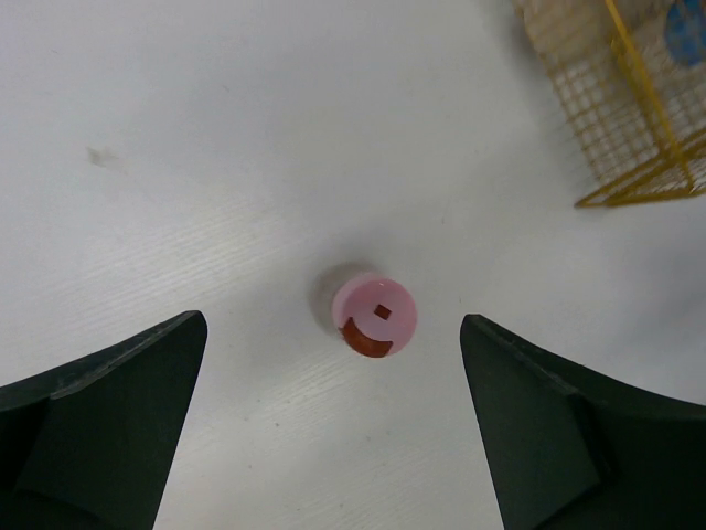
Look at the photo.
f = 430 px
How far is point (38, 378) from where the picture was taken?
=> Around 8.8 cm.
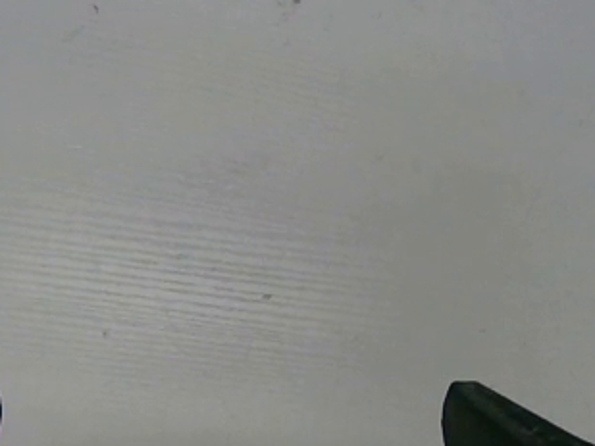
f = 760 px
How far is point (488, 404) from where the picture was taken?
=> Around 12.5 cm.
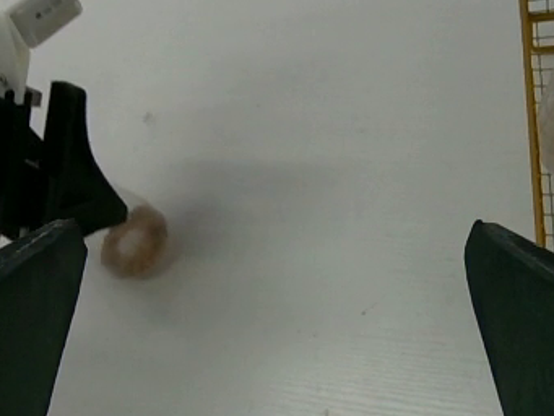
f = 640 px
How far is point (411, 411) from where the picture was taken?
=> Around 39.8 cm.
